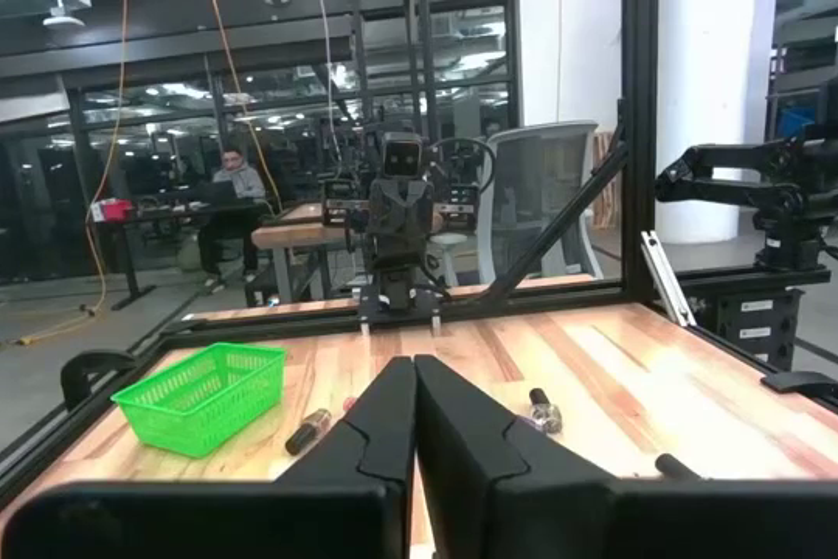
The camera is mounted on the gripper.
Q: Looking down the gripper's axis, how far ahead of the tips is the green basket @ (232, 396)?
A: 33.1 centimeters
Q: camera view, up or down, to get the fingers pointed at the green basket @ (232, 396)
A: down
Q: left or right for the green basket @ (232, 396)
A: left
